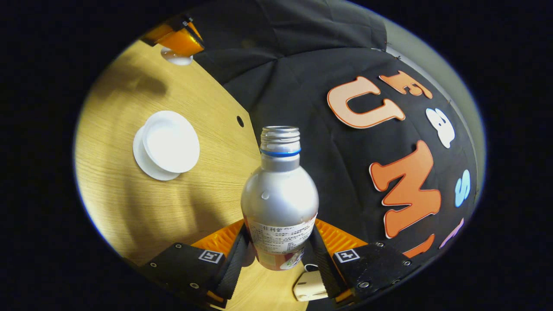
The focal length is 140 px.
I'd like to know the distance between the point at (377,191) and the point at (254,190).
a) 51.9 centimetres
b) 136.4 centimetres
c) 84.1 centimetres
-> a
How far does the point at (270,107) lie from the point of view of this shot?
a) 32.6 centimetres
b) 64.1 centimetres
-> b
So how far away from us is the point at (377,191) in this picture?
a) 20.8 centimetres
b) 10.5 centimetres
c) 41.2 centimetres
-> c
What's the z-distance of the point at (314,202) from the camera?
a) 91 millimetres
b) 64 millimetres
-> a
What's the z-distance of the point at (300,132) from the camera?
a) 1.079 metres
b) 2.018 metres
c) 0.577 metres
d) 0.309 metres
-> c
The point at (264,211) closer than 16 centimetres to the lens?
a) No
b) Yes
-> b
